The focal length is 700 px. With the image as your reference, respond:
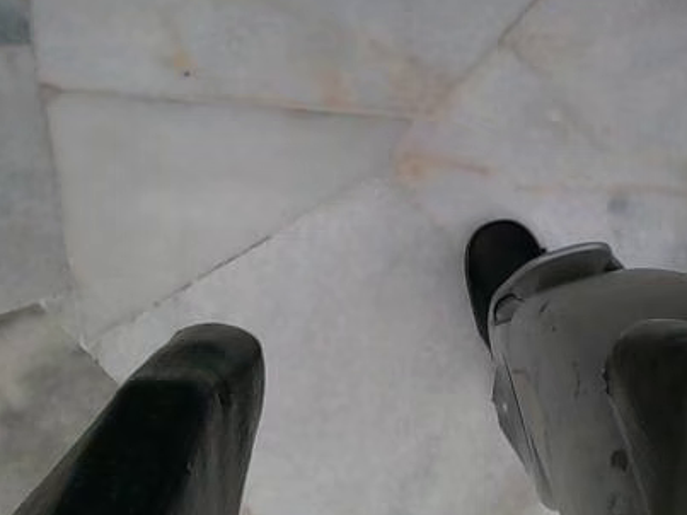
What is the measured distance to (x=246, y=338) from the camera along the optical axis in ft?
0.320

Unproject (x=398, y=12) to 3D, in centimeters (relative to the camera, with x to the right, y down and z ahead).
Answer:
(4.7, -20.6, 60.1)

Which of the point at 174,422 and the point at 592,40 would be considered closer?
the point at 174,422

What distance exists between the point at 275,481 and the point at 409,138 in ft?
1.090

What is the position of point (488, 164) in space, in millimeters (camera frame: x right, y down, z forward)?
(126, -79, 596)

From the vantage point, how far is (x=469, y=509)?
0.601m

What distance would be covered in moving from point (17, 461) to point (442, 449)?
15.77 inches

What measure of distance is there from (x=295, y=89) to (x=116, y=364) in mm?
296

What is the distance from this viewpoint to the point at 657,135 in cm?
57.8

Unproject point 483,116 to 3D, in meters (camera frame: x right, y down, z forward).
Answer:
(0.121, -0.119, 0.595)

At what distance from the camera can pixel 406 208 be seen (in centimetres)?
60.5

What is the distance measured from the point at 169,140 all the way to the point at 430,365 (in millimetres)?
304

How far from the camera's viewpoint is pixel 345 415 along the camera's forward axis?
0.617 metres

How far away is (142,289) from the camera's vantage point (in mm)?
636

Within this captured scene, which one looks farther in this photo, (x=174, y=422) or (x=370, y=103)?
(x=370, y=103)

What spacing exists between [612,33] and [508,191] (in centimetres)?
15.8

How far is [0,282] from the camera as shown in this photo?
0.656 metres

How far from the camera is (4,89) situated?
2.127ft

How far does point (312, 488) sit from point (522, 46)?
432 mm

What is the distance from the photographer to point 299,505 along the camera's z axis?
0.625 metres
